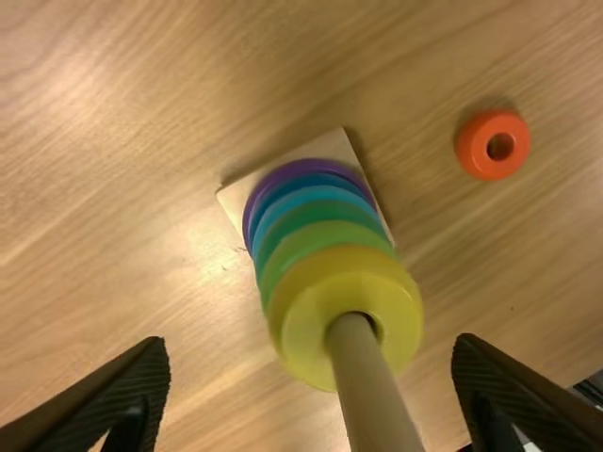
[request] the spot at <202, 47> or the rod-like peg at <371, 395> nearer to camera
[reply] the rod-like peg at <371, 395>
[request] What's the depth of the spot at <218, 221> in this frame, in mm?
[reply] ~240 millimeters
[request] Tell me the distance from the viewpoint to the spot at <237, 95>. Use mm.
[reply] ~218 millimeters
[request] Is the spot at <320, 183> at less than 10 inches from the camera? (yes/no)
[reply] yes
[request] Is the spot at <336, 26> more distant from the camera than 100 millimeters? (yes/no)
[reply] yes
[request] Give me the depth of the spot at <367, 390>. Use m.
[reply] ~0.084 meters
